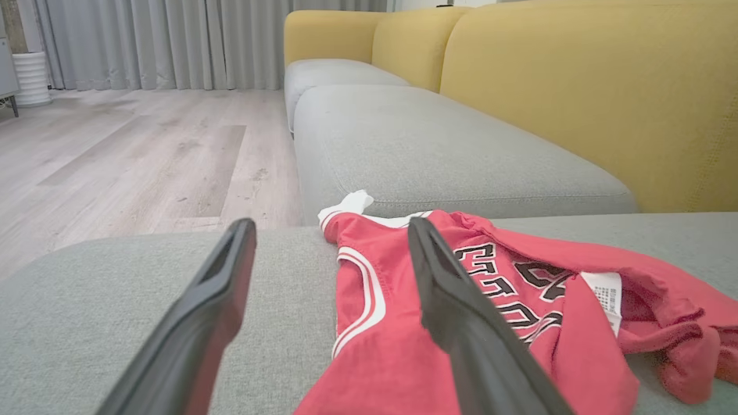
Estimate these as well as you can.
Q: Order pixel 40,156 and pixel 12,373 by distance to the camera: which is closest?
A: pixel 12,373
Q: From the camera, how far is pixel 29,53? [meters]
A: 2.44
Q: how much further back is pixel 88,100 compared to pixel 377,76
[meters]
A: 0.78
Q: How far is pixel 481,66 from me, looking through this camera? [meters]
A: 1.30
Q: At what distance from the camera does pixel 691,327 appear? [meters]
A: 0.24
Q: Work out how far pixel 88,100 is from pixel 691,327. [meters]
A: 3.42
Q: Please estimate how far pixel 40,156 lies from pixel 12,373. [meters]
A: 1.84
